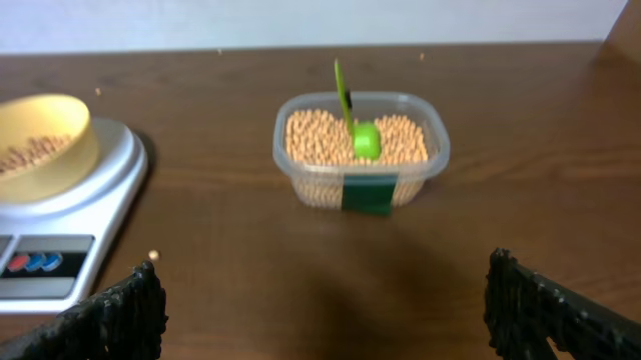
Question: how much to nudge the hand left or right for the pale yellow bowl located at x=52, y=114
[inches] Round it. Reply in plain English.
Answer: Compared with the fingertips, the pale yellow bowl located at x=52, y=114 sits off to the side by 11 in to the left.

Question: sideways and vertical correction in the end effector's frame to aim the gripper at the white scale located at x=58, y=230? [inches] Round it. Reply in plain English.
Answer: Aligning the claw with the white scale located at x=58, y=230 in the gripper's own frame takes 9 in to the left and 4 in down.

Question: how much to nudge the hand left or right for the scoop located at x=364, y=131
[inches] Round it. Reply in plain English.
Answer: Compared with the fingertips, the scoop located at x=364, y=131 sits off to the side by 2 in to the right.

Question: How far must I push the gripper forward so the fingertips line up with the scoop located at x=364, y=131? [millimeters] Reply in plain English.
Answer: The scoop located at x=364, y=131 lies ahead of the gripper tips, along the gripper axis, by 245 mm.

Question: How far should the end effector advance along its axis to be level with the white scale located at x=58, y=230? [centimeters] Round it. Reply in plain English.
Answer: The fingertips would draw even with the white scale located at x=58, y=230 after a forward move of 17 cm.

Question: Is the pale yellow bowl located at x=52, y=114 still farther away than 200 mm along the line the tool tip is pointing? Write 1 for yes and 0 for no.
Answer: 1

